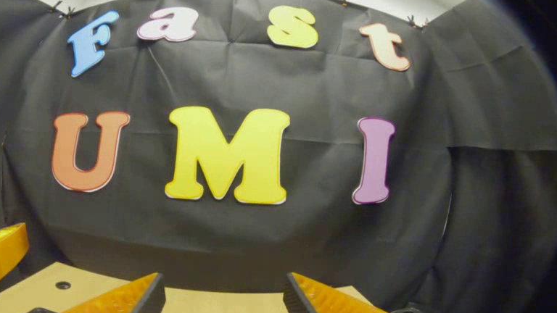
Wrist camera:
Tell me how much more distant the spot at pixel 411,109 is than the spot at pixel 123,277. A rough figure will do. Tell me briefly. Depth difference is 228 millimetres.
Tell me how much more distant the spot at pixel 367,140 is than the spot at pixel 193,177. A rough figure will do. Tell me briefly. Depth difference is 97 millimetres.
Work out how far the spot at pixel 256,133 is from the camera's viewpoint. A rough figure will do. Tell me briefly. The camera is 682 millimetres from the spot at pixel 256,133.
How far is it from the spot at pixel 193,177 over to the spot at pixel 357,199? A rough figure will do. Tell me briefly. It's about 507 millimetres.
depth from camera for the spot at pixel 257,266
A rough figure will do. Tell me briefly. Close to 656 millimetres.
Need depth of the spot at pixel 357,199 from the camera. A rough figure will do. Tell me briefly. Close to 700 millimetres.
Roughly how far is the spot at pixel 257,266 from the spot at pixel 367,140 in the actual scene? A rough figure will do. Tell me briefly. Close to 575 millimetres.
